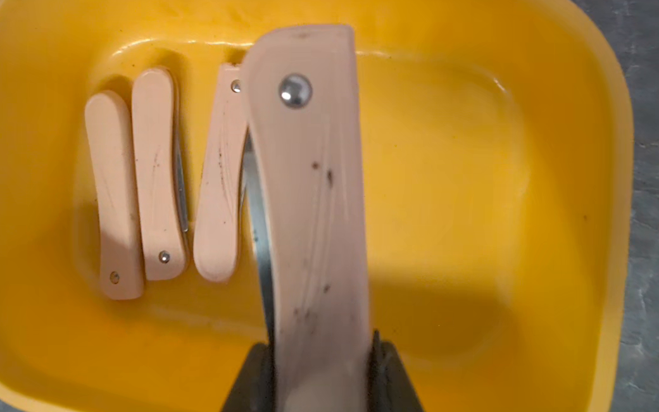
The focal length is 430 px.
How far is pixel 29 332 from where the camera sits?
19.4cm

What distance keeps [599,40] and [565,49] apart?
0.013m

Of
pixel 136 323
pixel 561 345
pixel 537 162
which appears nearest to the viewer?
pixel 561 345

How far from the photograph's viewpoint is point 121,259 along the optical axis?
8.70 inches

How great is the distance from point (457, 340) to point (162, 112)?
174 mm

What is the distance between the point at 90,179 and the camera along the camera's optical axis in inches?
8.83

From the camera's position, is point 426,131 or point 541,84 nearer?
point 541,84

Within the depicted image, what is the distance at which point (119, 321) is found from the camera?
0.223 m

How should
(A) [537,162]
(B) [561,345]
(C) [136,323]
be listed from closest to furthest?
1. (B) [561,345]
2. (A) [537,162]
3. (C) [136,323]

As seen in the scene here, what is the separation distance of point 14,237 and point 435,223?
19.5 centimetres

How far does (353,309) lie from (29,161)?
0.610ft

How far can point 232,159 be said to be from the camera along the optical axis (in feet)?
0.671

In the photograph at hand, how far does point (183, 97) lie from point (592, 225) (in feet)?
0.613

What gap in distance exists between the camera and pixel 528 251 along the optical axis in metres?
0.199

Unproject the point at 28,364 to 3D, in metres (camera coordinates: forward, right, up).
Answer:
(0.182, -0.124, -0.059)

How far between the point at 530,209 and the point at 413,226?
52 mm

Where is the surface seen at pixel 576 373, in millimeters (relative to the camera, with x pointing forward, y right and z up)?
(157, 82, -50)

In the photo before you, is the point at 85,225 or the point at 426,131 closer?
the point at 426,131

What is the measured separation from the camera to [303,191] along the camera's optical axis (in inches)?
3.26

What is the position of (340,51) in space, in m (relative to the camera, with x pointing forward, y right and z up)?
(0.077, 0.002, 0.027)

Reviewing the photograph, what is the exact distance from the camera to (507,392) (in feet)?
0.650

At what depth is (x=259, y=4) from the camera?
0.172 meters

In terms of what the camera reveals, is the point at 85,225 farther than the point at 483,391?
Yes
